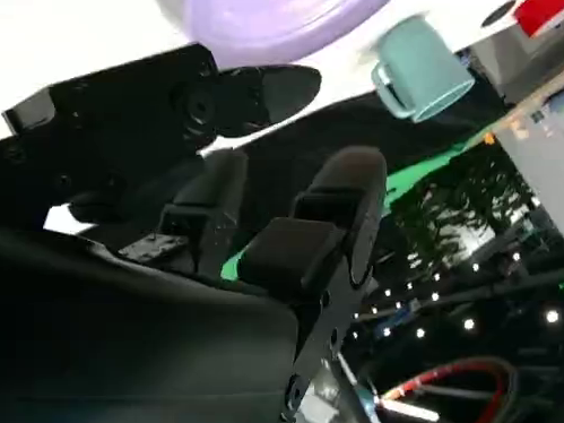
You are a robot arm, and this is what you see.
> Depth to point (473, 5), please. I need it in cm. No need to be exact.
54
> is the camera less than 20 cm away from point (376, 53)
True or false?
False.
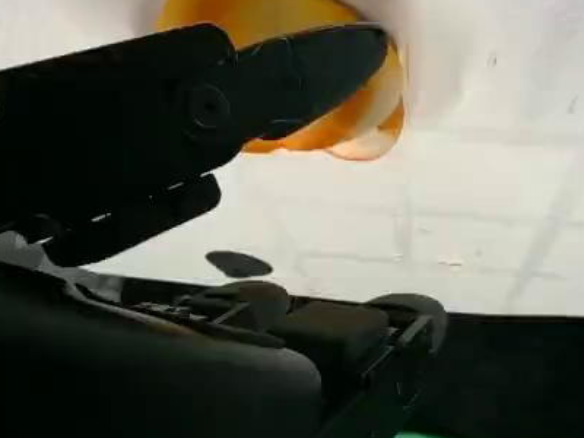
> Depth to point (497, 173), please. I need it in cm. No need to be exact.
28
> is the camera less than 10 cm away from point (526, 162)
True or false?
False.
